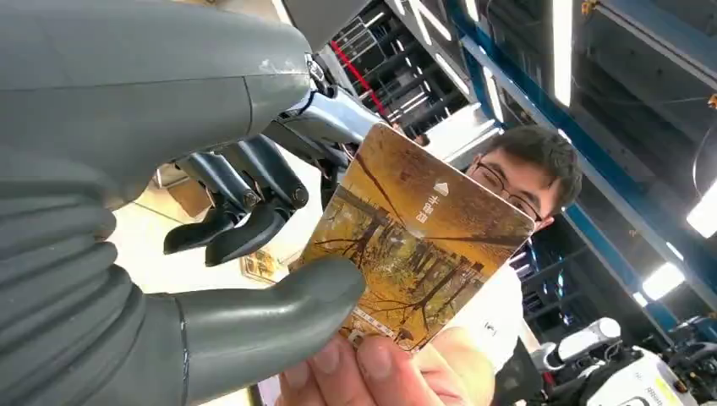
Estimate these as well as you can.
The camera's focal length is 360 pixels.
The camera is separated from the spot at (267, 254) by 57cm.
